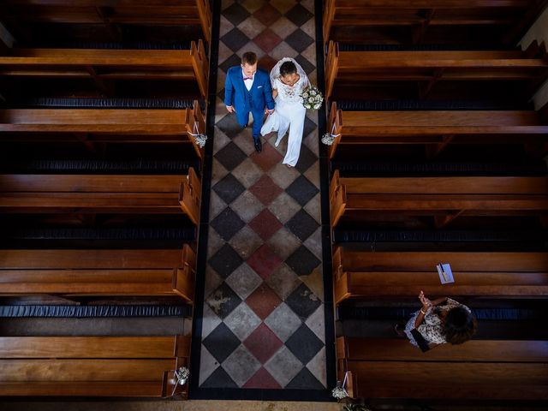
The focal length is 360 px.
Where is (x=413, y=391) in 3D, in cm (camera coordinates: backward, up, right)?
(-259, -132, 99)

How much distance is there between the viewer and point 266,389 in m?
3.27

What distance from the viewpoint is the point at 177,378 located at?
113 inches

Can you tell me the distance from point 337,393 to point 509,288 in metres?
1.53

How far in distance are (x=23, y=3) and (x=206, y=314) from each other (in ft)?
11.8

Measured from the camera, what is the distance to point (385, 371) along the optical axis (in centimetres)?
284

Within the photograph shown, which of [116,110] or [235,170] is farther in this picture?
[235,170]

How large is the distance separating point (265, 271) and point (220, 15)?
11.1ft

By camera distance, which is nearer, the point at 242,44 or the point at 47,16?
the point at 47,16

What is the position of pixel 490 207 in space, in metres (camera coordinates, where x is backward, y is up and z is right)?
(-2.81, -0.02, 1.67)

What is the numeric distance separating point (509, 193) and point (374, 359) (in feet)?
5.94

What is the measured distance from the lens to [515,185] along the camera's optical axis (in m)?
3.14

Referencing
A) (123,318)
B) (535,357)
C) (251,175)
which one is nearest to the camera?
(535,357)

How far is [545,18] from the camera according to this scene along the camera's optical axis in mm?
3523

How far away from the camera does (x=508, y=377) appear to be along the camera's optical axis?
278 cm

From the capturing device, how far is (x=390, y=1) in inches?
141

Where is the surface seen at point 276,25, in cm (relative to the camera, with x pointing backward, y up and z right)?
(-477, 236, 4)

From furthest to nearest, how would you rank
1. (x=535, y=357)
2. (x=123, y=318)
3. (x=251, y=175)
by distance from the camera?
(x=251, y=175) > (x=123, y=318) > (x=535, y=357)

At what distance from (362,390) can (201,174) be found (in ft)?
8.44

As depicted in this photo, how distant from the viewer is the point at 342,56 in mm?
3420

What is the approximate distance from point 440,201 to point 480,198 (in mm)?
487

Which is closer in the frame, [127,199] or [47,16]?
[127,199]

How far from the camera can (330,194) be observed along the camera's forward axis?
384 cm
